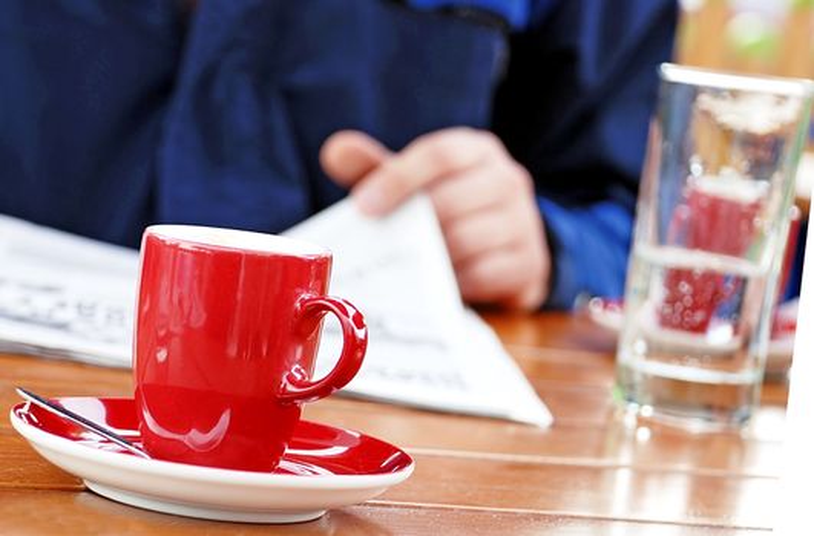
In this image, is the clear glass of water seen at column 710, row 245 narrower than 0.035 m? no
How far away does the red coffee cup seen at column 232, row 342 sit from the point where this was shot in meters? 0.637 m
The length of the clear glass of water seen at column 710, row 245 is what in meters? 0.147 m
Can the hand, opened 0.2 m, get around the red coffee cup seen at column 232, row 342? yes
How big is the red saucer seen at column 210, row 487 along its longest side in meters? 0.114 m
